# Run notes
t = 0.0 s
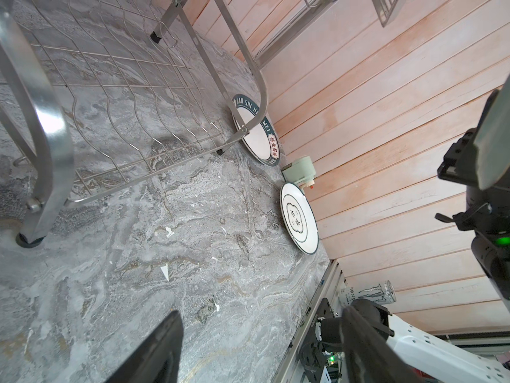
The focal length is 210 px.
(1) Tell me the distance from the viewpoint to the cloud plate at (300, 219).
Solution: 0.625 m.
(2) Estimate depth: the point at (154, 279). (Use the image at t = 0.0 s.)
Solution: 0.257 m.
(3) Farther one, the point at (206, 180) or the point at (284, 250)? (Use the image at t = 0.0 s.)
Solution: The point at (284, 250).
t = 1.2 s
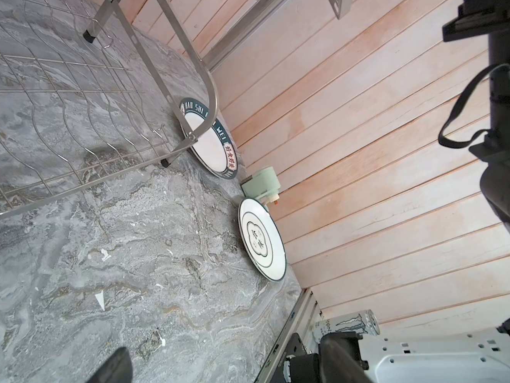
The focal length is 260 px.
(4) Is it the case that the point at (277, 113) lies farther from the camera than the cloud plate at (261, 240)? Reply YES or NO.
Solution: YES.
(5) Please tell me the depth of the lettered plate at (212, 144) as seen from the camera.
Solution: 0.638 m.
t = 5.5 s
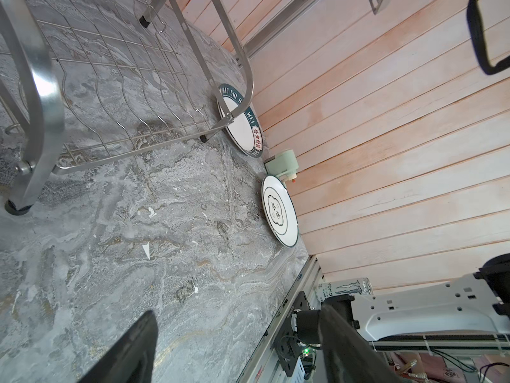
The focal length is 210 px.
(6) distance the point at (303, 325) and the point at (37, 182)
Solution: 0.499 m.
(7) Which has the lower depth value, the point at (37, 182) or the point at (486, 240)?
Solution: The point at (37, 182).
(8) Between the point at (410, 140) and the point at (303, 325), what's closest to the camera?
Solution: The point at (303, 325).
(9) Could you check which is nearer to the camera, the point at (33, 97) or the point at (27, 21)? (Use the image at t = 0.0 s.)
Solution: The point at (33, 97).
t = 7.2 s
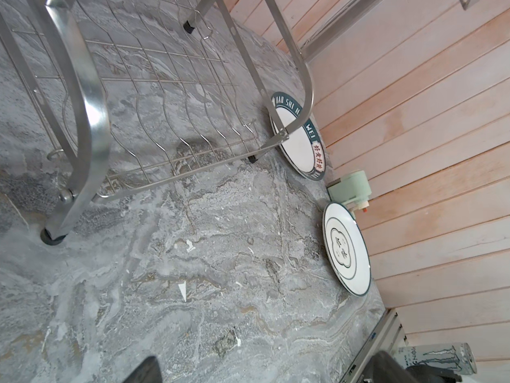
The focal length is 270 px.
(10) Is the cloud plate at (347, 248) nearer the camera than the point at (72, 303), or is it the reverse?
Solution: The point at (72, 303).
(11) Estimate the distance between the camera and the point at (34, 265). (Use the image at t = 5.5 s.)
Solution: 0.172 m.
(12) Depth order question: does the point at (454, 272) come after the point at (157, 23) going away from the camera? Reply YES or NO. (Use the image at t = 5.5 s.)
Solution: YES.
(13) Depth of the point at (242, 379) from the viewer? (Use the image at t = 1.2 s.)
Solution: 0.388 m.
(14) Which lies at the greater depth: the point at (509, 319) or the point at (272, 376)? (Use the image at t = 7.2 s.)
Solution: The point at (509, 319).
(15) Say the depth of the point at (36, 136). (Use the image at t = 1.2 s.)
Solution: 0.277 m.
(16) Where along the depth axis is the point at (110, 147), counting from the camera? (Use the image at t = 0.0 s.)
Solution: 0.277 m.
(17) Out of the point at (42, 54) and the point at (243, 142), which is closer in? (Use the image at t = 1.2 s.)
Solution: The point at (42, 54).
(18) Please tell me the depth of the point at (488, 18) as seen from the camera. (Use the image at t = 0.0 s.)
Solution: 0.518 m.
